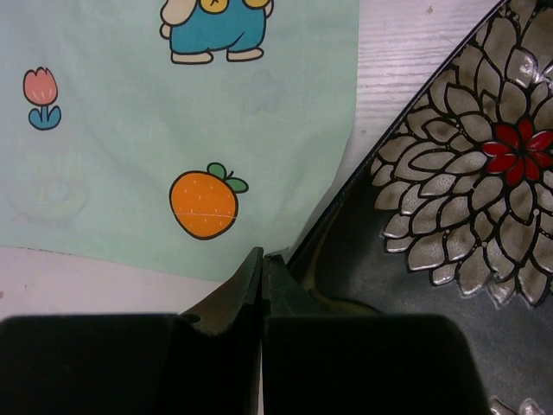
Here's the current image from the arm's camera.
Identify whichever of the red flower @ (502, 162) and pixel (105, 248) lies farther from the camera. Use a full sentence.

Between the red flower @ (502, 162) and pixel (105, 248), the more distant from the lens is pixel (105, 248).

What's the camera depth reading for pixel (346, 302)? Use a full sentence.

The distance between the lens and pixel (346, 302) is 17.2 cm.

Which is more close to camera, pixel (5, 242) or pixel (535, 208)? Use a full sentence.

Weighing pixel (5, 242) against pixel (535, 208) for camera distance, the nearer is pixel (535, 208).

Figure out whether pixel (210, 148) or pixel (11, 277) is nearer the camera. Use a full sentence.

Checking pixel (11, 277) against pixel (210, 148), the one with less depth is pixel (210, 148).

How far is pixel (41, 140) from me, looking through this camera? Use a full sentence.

The estimated depth of pixel (41, 140) from the camera is 21.6 cm.

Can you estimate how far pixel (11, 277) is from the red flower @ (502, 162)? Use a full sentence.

A straight line from the red flower @ (502, 162) to pixel (11, 277) would be 30.5 cm long.

